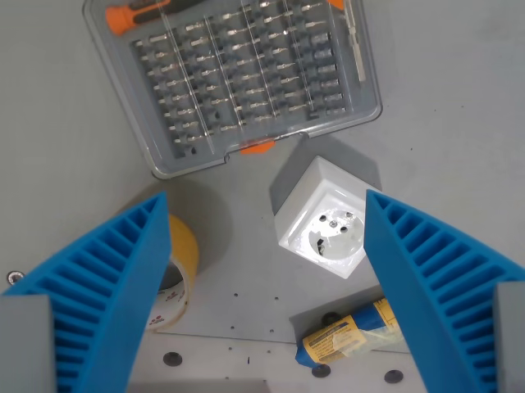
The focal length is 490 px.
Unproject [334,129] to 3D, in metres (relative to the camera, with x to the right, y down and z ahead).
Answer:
(0.049, -0.052, 0.354)

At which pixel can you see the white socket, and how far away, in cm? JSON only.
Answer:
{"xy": [322, 221], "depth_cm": 36.9}

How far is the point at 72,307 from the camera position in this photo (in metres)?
0.099

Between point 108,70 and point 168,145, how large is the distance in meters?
0.063

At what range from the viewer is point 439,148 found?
1.241ft

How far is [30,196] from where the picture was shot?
1.285 ft

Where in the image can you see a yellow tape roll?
[176, 253]

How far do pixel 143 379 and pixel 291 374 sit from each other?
141 mm

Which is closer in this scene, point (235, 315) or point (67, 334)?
point (67, 334)

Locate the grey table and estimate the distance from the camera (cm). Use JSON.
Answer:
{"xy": [459, 115], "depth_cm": 36.7}

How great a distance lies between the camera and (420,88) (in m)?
0.358

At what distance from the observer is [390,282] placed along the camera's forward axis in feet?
0.436

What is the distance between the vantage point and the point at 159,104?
34.5 centimetres

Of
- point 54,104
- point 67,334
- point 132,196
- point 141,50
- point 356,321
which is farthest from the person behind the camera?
point 356,321

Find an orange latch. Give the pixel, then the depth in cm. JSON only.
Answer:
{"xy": [256, 147], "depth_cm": 35.7}

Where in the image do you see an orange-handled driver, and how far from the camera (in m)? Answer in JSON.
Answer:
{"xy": [143, 12], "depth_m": 0.316}

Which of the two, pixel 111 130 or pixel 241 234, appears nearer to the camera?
pixel 111 130

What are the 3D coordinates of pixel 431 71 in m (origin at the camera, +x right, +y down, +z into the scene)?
(0.117, -0.092, 0.353)

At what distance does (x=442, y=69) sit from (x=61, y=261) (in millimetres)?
317

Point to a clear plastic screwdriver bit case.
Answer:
(233, 78)

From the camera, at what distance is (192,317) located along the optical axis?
1.465 ft

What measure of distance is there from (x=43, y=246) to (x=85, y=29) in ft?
0.594

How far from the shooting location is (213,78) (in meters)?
0.337
